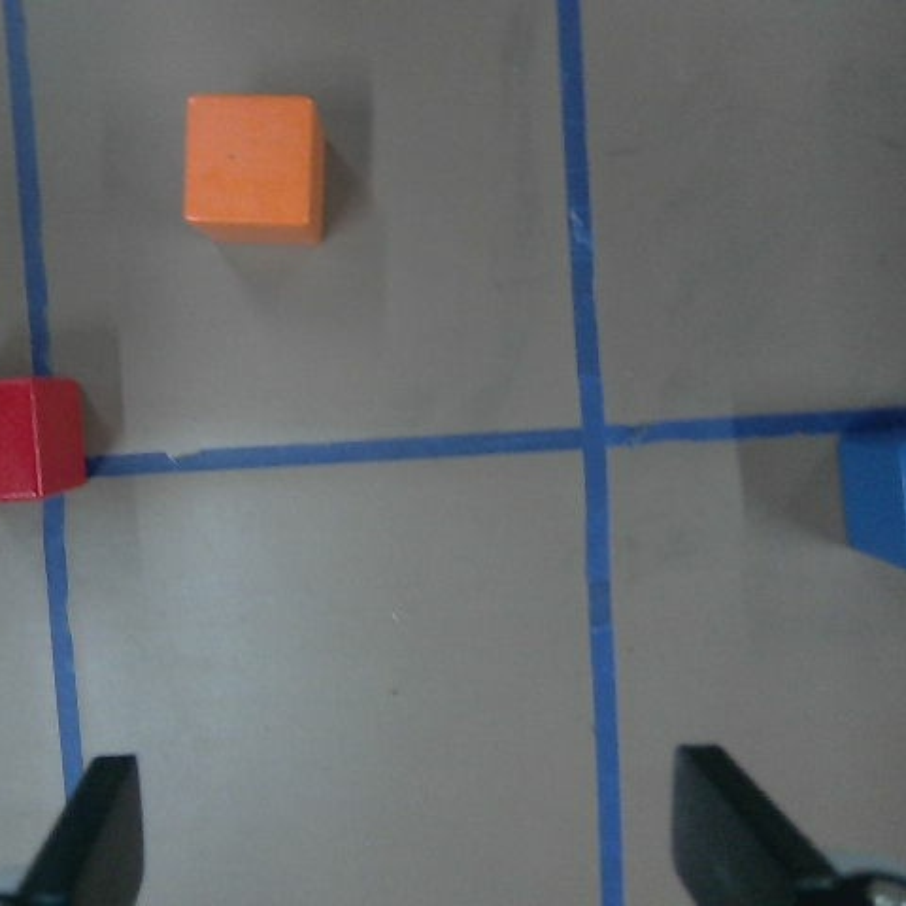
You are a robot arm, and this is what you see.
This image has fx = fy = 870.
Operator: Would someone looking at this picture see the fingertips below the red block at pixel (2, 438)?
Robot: yes
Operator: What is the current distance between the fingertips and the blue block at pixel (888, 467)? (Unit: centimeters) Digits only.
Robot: 27.2
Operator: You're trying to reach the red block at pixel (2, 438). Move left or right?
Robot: left
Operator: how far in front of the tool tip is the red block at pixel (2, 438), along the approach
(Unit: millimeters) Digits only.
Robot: 197
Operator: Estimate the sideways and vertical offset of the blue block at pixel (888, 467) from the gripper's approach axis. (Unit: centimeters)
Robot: right: 20.1, then up: 3.6
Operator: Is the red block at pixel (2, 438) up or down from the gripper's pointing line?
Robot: up
